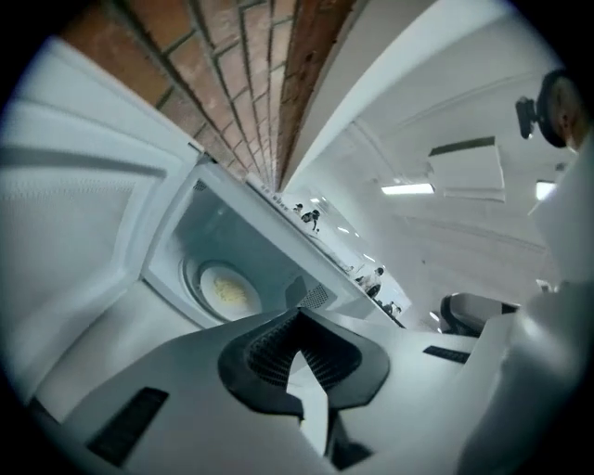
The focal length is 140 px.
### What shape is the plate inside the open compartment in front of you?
Round

### Depth reading at the point at (320, 355)?
About 0.076 m

### Quick one: depth of the point at (190, 320)?
About 0.203 m

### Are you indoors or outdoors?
Indoors

### is the point at (192, 173) more distant from the lens than the round white plate seen at (209, 274)
Yes or no?
No

### Is the point at (182, 281) more than 0.1 m from where the picture was taken? Yes or no?
Yes

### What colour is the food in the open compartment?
Pale yellow

